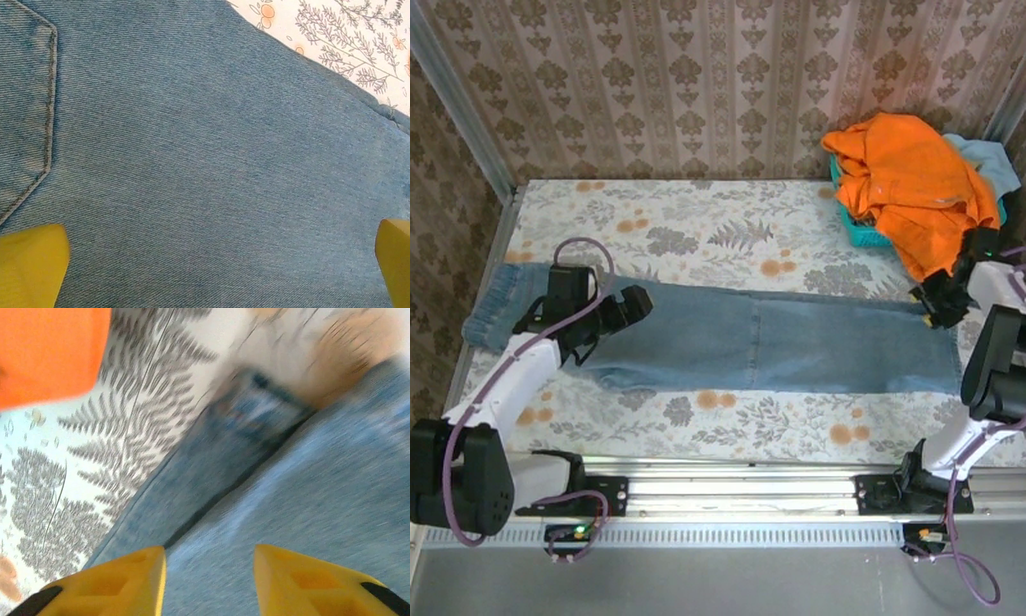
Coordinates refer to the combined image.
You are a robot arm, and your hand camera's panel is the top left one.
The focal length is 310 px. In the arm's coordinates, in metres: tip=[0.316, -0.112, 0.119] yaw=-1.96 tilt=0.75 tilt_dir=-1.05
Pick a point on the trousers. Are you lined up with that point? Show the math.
Trousers: pixel (196, 132)
Going straight down, the gripper lands at: (143, 204)
Offset right in the picture ≈ 0.030 m
Offset up in the picture ≈ 0.039 m
Picture right, in the arm's axes = (cos(yaw), sin(yaw)) = (cos(-1.96), sin(-1.96)) = (-0.379, -0.925)
Picture up, in the arm's axes = (-sin(yaw), cos(yaw)) = (0.925, -0.379)
Move = offset right × picture right + offset up × picture up = 0.030 × (-0.379, -0.925) + 0.039 × (0.925, -0.379) = (0.025, -0.043) m
New position = tip + move = (0.316, -0.112) + (0.025, -0.043) = (0.341, -0.155) m
Distance to move = √(0.025² + (-0.043)²) = 0.050 m
Lined up (within 0.02 m)? 0.050 ≥ 0.02, so no
